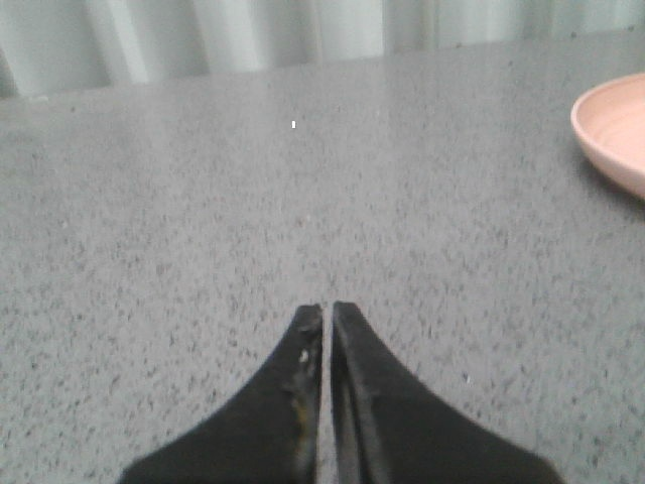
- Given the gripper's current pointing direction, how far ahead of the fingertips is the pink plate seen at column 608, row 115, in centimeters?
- ~23.0cm.
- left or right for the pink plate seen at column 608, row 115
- Right.
